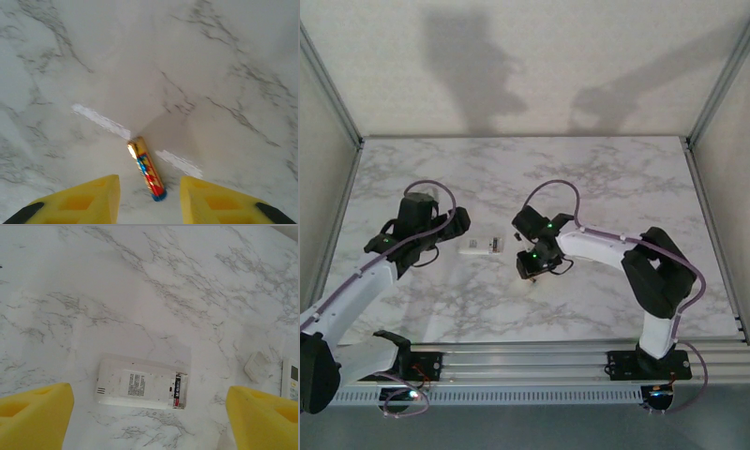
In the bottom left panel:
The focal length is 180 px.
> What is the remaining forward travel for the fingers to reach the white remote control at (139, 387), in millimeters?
99 millimeters
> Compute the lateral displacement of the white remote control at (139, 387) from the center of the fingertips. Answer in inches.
left by 0.5 inches
